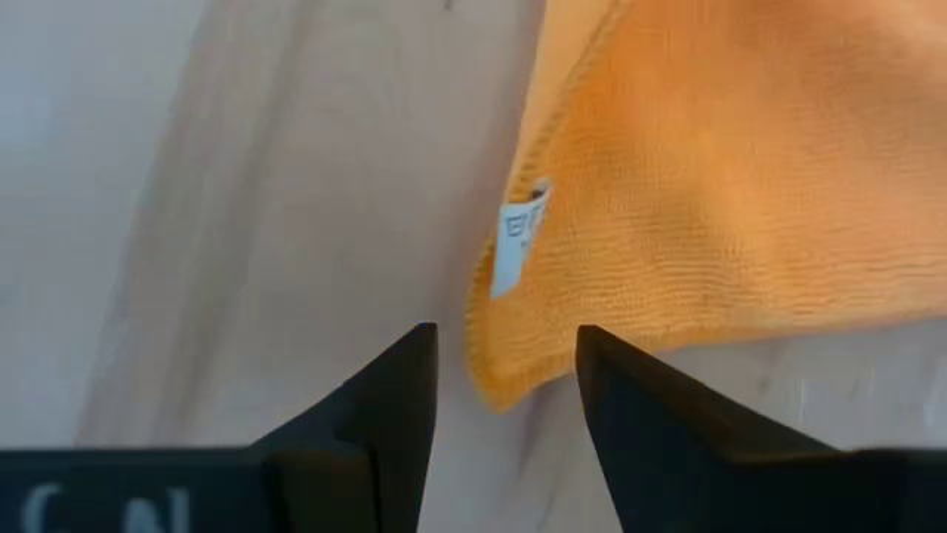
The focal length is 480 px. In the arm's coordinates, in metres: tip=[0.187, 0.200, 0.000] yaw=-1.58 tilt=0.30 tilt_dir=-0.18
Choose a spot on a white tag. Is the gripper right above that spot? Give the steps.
White tag: pixel (521, 215)
Going straight down, the gripper lands at: (513, 336)
Offset right in the image: about 0.000 m
Offset up in the image: about 0.030 m
Image right, in the arm's axes = (cos(yaw), sin(yaw)) = (cos(-1.58), sin(-1.58)) = (-0.009, -1.000)
Image up, in the arm's axes = (-sin(yaw), cos(yaw)) = (1.000, -0.009)
Move = offset right * image right + offset up * image up = 0.000 * (-0.009, -1.000) + 0.030 * (1.000, -0.009) = (0.030, 0.000) m
Target = tip + move = (0.187, 0.200) + (0.030, 0.000) = (0.217, 0.200) m
Distance to move = sqrt(0.030^2 + 0.000^2) = 0.030 m
Lined up (within 0.02 m)? 0.030 >= 0.02, so no
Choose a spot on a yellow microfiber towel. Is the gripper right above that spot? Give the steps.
Yellow microfiber towel: pixel (734, 126)
Going straight down, the gripper lands at: (513, 336)
Offset right in the image: about 0.058 m
Offset up in the image: about 0.054 m
Image right, in the arm's axes = (cos(yaw), sin(yaw)) = (cos(-1.58), sin(-1.58)) = (-0.009, -1.000)
Image up, in the arm's axes = (-sin(yaw), cos(yaw)) = (1.000, -0.009)
Move = offset right * image right + offset up * image up = 0.058 * (-0.009, -1.000) + 0.054 * (1.000, -0.009) = (0.053, -0.058) m
Target = tip + move = (0.187, 0.200) + (0.053, -0.058) = (0.240, 0.142) m
Distance to move = sqrt(0.053^2 + (-0.058)^2) = 0.079 m
Lined up (within 0.02 m)? 0.079 >= 0.02, so no
